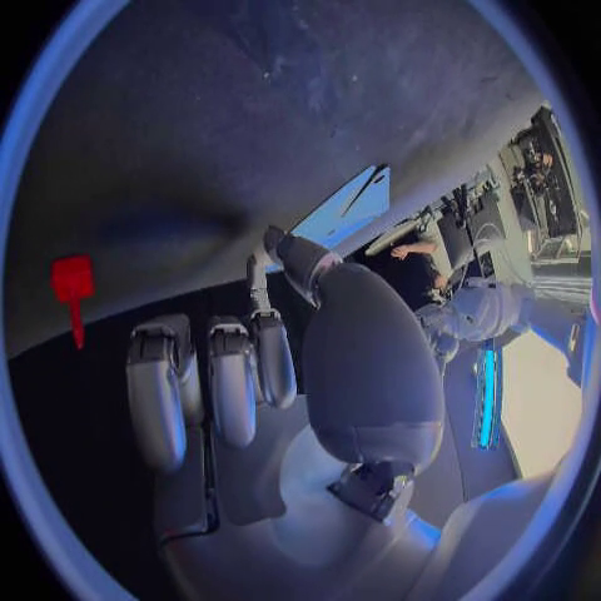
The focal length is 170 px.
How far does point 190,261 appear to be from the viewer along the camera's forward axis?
0.129 m

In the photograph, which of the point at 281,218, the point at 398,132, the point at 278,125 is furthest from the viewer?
the point at 281,218

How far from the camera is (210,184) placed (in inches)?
3.02

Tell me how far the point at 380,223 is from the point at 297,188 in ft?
1.165

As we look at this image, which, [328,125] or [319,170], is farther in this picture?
[319,170]

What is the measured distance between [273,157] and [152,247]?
9.0 cm

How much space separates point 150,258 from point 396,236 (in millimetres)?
1582

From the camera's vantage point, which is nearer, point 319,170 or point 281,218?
point 319,170

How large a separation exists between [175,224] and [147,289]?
0.250ft

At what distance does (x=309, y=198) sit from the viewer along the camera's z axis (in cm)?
14.4

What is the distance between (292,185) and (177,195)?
8.0 cm

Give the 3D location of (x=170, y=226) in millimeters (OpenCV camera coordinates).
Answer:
(-77, -36, 83)

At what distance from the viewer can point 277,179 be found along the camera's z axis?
102 millimetres

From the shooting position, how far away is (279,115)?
2.37 inches

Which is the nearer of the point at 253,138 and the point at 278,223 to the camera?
the point at 253,138

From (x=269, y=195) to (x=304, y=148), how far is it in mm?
39

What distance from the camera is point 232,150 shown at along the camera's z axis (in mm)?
66

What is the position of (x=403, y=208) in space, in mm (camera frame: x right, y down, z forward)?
(265, -180, 343)

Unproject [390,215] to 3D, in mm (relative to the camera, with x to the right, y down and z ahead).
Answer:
(228, -163, 355)

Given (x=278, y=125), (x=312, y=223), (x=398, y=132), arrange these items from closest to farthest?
(x=278, y=125) → (x=398, y=132) → (x=312, y=223)

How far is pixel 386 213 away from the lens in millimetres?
320

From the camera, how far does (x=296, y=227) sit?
18.5cm

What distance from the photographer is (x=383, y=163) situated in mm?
134
